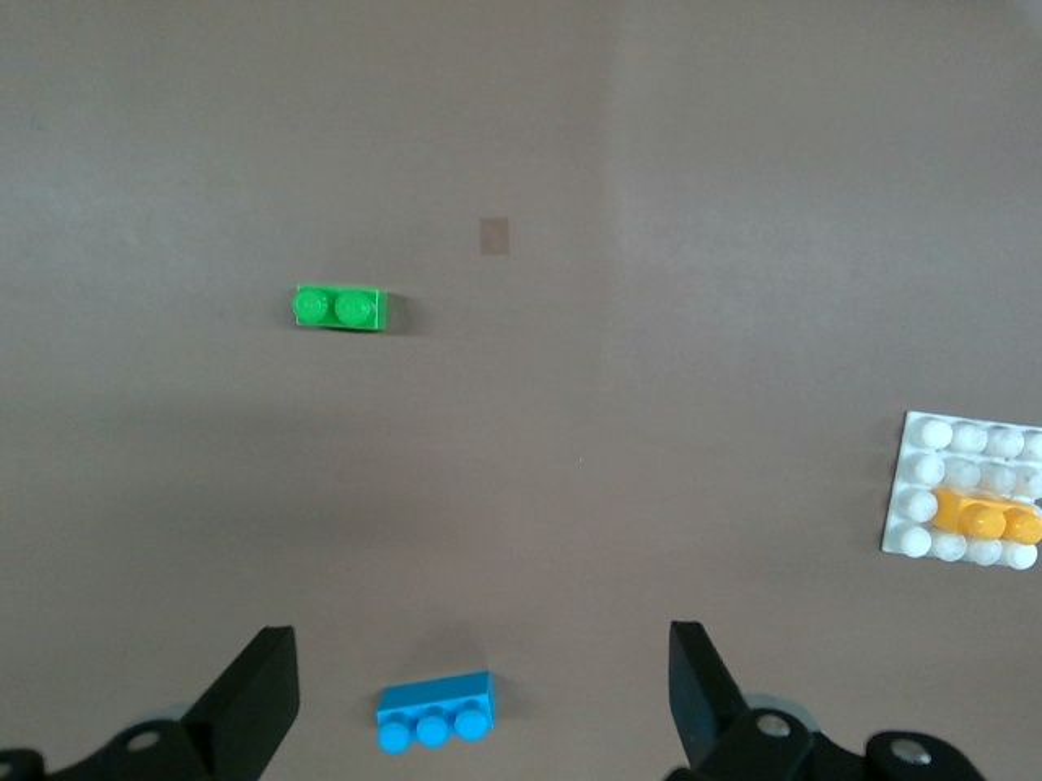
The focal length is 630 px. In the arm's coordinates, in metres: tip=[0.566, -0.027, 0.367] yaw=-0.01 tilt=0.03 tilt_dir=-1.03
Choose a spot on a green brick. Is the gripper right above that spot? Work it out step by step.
Green brick: at (319, 305)
Spot straight below the gripper: (506, 419)
Gap right in the picture ≈ -0.138 m
Gap up in the picture ≈ 0.098 m
Picture right, in the arm's axes = (cos(yaw), sin(yaw)) = (cos(-0.01), sin(-0.01)) = (1.000, -0.010)
Picture up, in the arm's axes = (-sin(yaw), cos(yaw)) = (0.010, 1.000)
Move = gap right × picture right + gap up × picture up = -0.138 × (1.000, -0.010) + 0.098 × (0.010, 1.000) = (-0.137, 0.099) m
Target = tip + move = (0.566, -0.027) + (-0.137, 0.099) = (0.429, 0.072) m
Distance to move = √((-0.137)² + 0.099²) = 0.169 m
Lined up (within 0.02 m)? 0.169 ≥ 0.02, so no
